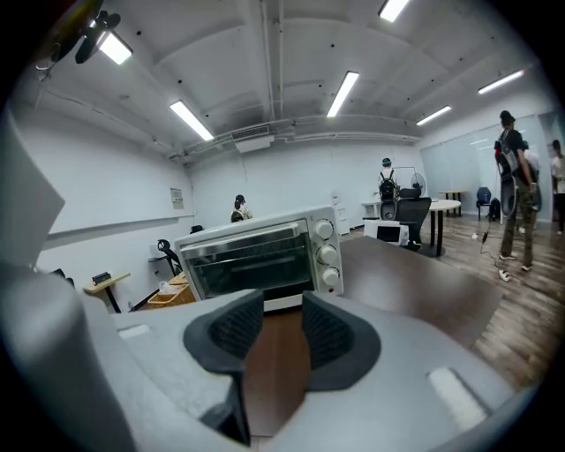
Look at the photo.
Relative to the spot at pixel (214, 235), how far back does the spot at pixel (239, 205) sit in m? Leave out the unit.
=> 2.15
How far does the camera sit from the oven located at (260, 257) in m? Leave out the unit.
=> 0.33
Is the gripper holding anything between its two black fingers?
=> No, there is nothing held between the black fingers.
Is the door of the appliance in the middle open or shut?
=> Its glass door is shut.
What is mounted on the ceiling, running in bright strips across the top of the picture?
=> Those are long, lit ceiling lights.
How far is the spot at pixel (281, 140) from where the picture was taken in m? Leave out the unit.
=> 3.56
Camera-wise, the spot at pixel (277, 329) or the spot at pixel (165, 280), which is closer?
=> spot at pixel (277, 329)
